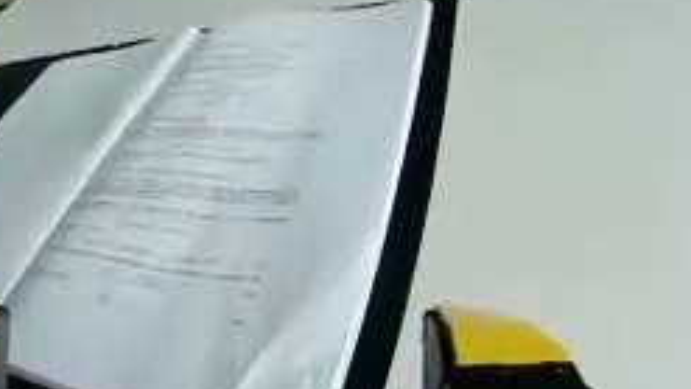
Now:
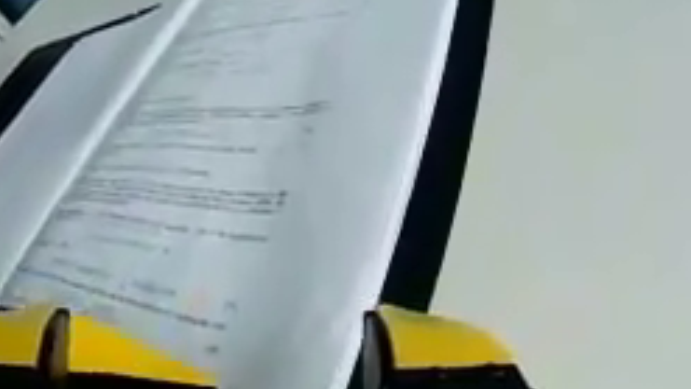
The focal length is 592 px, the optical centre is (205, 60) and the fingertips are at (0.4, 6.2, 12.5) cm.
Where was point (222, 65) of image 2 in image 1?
[226, 95]
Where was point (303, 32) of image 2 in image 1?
[297, 77]
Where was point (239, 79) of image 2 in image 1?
[244, 107]
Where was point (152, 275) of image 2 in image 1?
[191, 252]
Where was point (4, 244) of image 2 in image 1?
[24, 229]
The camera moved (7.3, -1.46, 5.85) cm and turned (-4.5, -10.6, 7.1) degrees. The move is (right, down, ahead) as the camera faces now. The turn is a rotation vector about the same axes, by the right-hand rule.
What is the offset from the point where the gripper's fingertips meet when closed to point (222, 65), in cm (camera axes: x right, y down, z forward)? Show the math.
Match in image 1: (226, 95)
Lens distortion: small
Corrected for the turn = (226, 95) rotated by (4.5, 10.6, -7.1) degrees = (339, 39)
Disparity in x = 339 - 222 = 117 px
Pixels from centre = 339 - 205 = 134 px
Depth = (focal length · move right - pixels from centre · move ahead) / disparity = (592 · 7.3 - 134 · 5.85) / 117 = (4321.6 - 783.9) / 117 = 3537.7 / 117 = 30.2 cm
Right of the camera = (x - centre x) · depth / focal length = (222 - 205) · 30.2 / 592 = 0.9 cm
Down from the camera = (y - centre y) · depth / focal length = (65 - 60) · 30.2 / 592 = 0.3 cm
From the fingertips = (right, down, depth) - fingertips = (0.9, 0.3, 30.2) - (0.4, 6.2, 12.5) = (0.5, -5.9, 17.7) cm
Between the fingers? no
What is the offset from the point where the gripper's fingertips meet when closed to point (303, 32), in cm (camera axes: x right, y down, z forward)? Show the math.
Match in image 1: (297, 77)
Lens distortion: small
Corrected for the turn = (297, 77) rotated by (4.5, 10.6, -7.1) degrees = (412, 11)
Disparity in x = 412 - 303 = 109 px
Pixels from centre = 412 - 205 = 207 px
Depth = (focal length · move right - pixels from centre · move ahead) / disparity = (592 · 7.3 - 207 · 5.85) / 109 = (4321.6 - 1210.95) / 109 = 3110.65 / 109 = 28.5 cm
Right of the camera = (x - centre x) · depth / focal length = (303 - 205) · 28.5 / 592 = 4.7 cm
Down from the camera = (y - centre y) · depth / focal length = (32 - 60) · 28.5 / 592 = -1.3 cm
From the fingertips = (right, down, depth) - fingertips = (4.7, -1.3, 28.5) - (0.4, 6.2, 12.5) = (4.3, -7.5, 16.0) cm
Between the fingers? no
